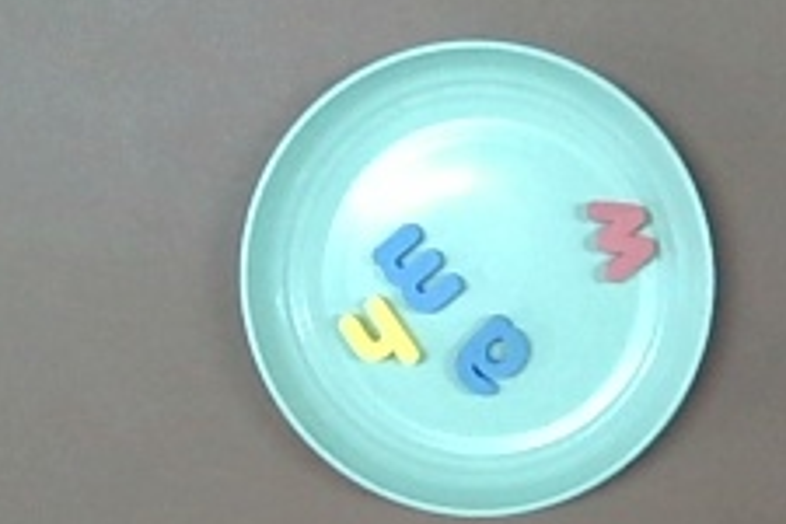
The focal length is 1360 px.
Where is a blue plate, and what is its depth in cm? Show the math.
Position in the image: (480, 260)
Opposite edges: (476, 43), (476, 515)
Size in the image = 515 - 43 = 472 px
Real size ≈ 19.9 cm
Distance = focal length * real size / size in the image = 1360 * 19.9 / 472 = 57.3 cm
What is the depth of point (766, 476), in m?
0.609
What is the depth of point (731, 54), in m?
0.578
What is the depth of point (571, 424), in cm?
59.3
